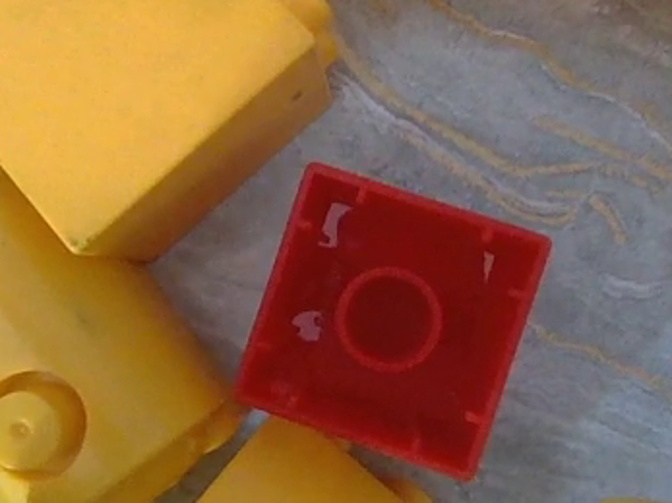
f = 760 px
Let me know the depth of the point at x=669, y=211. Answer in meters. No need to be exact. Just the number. 0.12
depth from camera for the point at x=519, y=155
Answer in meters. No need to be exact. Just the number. 0.12
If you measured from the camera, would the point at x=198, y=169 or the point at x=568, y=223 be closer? point at x=198, y=169
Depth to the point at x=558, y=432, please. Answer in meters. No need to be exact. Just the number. 0.12
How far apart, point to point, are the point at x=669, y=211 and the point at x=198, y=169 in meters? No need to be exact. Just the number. 0.07
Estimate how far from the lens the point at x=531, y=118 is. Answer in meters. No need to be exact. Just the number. 0.12
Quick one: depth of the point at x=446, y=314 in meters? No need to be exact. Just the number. 0.10
